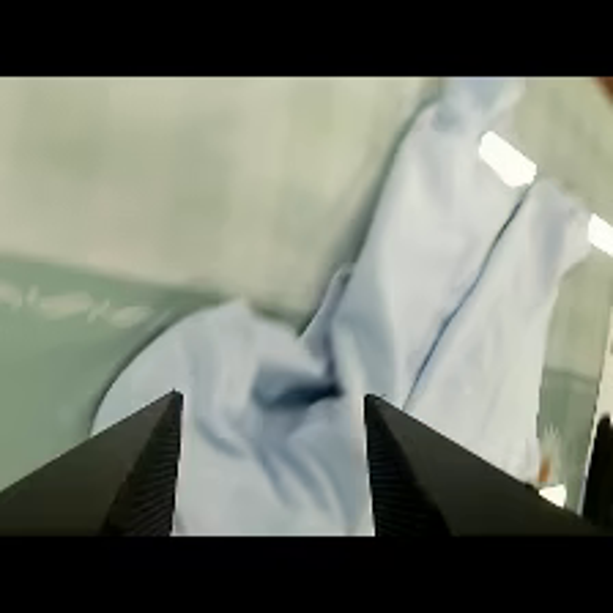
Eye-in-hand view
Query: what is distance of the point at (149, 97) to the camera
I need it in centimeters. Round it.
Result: 31 cm
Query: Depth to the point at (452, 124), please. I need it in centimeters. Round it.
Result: 52 cm
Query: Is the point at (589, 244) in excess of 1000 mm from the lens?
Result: no
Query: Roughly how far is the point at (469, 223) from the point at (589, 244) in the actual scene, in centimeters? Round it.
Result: 28 cm
